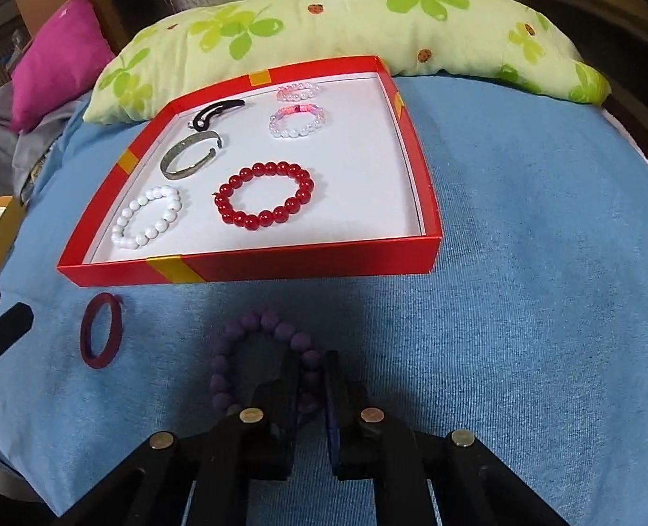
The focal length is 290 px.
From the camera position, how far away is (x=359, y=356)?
0.126m

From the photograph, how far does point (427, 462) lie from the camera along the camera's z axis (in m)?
0.062

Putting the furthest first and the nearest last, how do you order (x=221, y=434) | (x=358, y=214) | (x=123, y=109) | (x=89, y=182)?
1. (x=123, y=109)
2. (x=89, y=182)
3. (x=358, y=214)
4. (x=221, y=434)

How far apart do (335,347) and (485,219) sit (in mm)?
117

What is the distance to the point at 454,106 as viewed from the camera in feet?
0.789

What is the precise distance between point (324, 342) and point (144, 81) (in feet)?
1.424

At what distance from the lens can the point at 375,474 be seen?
6.2 cm

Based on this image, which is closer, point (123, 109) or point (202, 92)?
point (202, 92)

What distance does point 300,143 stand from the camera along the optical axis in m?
0.219

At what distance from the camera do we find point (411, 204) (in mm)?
169

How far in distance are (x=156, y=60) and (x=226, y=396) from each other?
0.449 m

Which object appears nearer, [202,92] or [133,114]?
[202,92]

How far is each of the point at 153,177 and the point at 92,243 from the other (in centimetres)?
8.7

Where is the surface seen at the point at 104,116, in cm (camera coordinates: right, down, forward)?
(-35.5, -25.1, 33.6)

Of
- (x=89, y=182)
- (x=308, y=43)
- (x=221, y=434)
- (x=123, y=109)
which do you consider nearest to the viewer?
(x=221, y=434)

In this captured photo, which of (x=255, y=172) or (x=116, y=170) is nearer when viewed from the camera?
(x=255, y=172)

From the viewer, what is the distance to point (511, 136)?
208 mm

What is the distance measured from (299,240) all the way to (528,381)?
0.466 feet

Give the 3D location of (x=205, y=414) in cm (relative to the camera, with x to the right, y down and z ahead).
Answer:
(-5.6, 7.2, 11.9)

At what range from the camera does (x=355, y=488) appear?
94 millimetres

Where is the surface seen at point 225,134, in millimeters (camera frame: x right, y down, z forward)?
(-93, -126, 252)

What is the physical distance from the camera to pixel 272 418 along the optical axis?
75 millimetres

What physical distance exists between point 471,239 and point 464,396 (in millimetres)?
87
